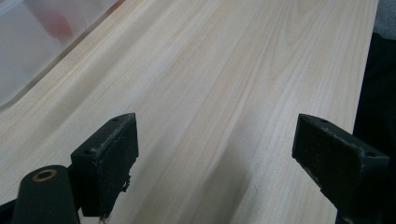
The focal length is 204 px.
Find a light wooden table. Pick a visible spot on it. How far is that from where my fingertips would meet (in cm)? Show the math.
Where the fingertips would meet: at (215, 125), depth ≈ 11.4 cm
Light wooden table: at (210, 70), depth ≈ 15.1 cm
Ahead = object depth − fingertip depth = 15.1 − 11.4 = 3.7 cm
Right of the fingertips ≈ 0.0 cm
Down from the fingertips ≈ -3.8 cm
Straight-line distance = √(ahead² + right² + down²) = √(3.7² + 0.0² + (-3.8)²) = 5.3 cm
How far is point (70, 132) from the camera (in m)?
0.121
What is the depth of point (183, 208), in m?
0.115
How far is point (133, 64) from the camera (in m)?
0.143
